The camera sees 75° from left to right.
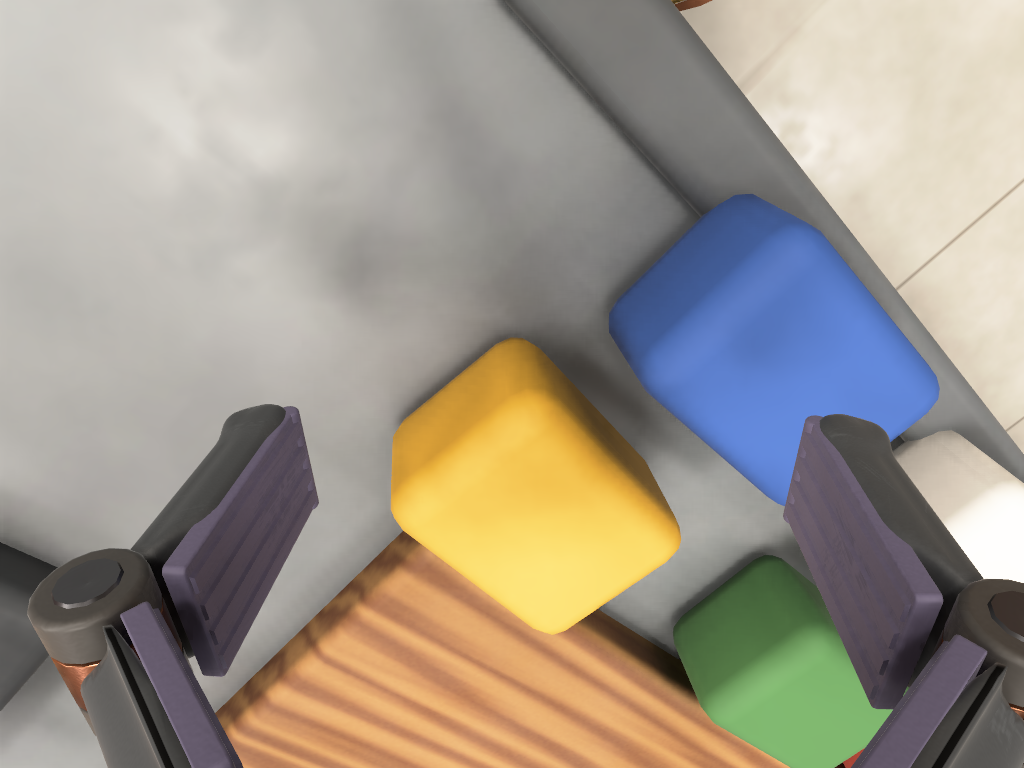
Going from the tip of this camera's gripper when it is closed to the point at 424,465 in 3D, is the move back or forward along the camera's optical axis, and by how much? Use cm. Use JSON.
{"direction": "forward", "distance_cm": 5.2}

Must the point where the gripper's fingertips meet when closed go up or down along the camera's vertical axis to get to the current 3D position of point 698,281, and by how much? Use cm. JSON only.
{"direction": "up", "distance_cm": 4.2}

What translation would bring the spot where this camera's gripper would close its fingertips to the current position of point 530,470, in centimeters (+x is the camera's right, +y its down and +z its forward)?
(-0.2, 0.8, 4.6)

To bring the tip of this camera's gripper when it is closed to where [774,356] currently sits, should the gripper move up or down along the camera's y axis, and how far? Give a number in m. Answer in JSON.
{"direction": "up", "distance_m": 0.022}

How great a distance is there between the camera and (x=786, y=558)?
28.5 cm

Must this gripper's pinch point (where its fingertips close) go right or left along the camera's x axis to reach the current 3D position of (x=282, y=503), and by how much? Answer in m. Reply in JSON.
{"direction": "left", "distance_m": 0.050}

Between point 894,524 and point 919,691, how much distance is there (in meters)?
0.028

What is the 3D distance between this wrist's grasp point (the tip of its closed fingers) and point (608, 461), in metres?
0.058

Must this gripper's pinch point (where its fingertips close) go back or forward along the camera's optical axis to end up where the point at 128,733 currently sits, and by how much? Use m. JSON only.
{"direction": "back", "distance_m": 0.055}

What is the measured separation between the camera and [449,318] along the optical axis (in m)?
0.211

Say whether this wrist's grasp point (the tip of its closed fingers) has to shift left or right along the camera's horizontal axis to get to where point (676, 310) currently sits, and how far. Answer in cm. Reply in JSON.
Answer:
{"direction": "right", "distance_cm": 3.7}

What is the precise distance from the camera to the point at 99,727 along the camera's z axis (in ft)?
0.277

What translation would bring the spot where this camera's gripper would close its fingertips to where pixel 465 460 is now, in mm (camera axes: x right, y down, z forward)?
(-19, 6, 45)

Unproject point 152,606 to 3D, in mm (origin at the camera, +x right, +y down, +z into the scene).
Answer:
(-50, 31, 94)

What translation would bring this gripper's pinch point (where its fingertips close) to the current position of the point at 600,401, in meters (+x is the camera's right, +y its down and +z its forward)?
(0.024, -0.009, 0.098)

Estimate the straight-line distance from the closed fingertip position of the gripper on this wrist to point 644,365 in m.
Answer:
0.056

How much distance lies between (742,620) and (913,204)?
116.1cm

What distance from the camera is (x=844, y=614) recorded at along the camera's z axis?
108 mm

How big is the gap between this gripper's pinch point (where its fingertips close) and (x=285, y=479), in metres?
0.050

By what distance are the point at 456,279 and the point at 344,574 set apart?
0.410 ft
